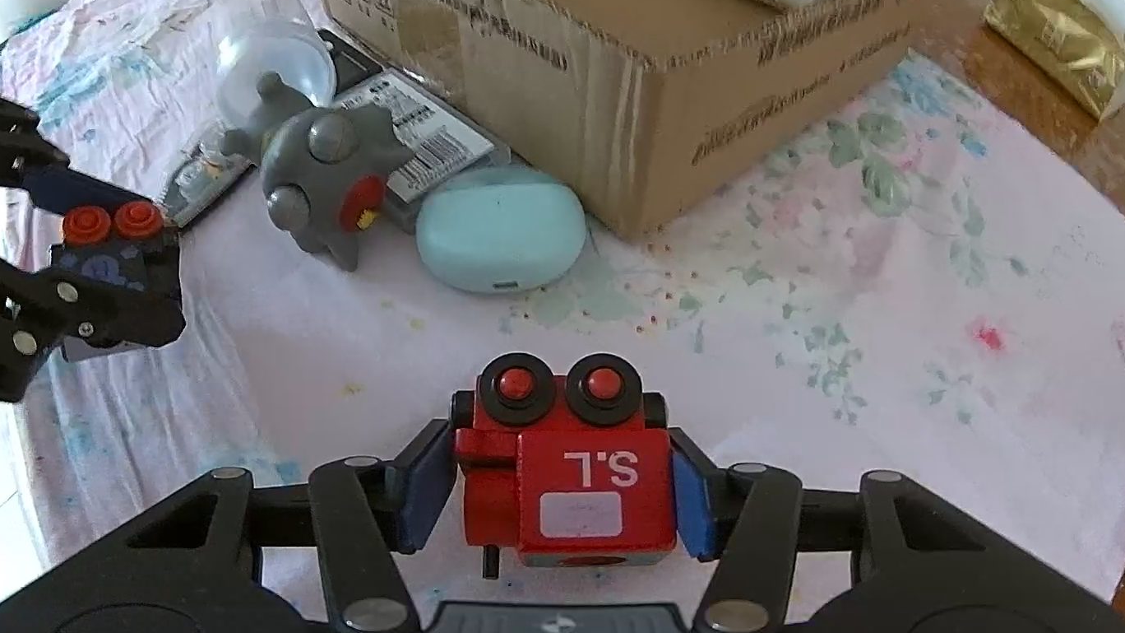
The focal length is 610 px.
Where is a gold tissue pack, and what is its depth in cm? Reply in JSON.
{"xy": [1041, 18], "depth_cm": 32.4}
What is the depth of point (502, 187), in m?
0.211
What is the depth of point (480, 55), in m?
0.219
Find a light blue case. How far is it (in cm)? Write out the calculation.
Position in the image: (493, 230)
Opposite edges: (416, 238), (585, 220)
Apparent span = √((585 - 416)² + (238 - 220)²) = 170 px
True span ≈ 5.8 cm
Depth = focal length × true span / apparent span = 610 × 5.8 / 170 = 20.8 cm
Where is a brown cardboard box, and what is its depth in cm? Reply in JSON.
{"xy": [640, 81], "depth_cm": 16.5}
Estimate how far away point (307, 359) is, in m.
0.194
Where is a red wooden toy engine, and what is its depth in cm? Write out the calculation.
Position in the image: (562, 460)
Opposite edges: (461, 469), (670, 450)
Apparent span = √((670 - 461)² + (469 - 450)²) = 210 px
True span ≈ 4.5 cm
Depth = focal length × true span / apparent span = 610 × 4.5 / 210 = 13.1 cm
